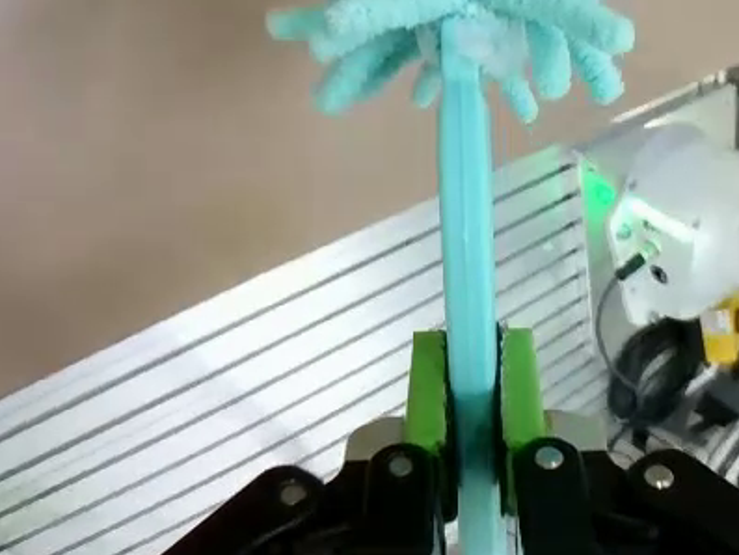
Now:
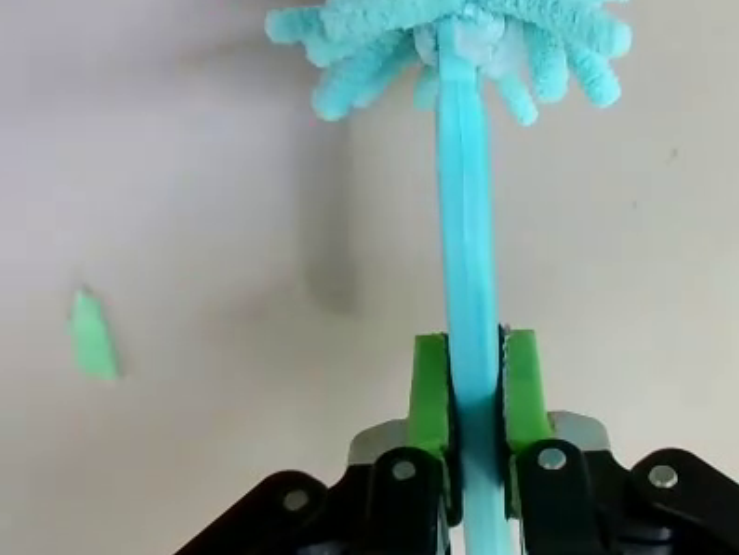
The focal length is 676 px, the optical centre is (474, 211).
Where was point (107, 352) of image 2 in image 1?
out of view
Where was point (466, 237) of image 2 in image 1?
moved
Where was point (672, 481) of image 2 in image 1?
on the gripper
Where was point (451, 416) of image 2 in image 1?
on the gripper
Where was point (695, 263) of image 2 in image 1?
out of view
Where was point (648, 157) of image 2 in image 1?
out of view
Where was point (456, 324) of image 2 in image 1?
moved
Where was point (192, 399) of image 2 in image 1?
out of view
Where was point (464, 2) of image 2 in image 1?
moved
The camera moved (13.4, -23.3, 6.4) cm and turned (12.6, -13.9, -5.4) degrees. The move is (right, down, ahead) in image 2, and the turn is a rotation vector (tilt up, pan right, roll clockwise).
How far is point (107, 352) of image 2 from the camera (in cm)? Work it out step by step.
In image 1: out of view, so can't triangulate
Estimated depth: about 20.0 cm
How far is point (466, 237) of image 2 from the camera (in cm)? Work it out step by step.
In image 1: it moved, so can't triangulate
Estimated depth: about 12.2 cm
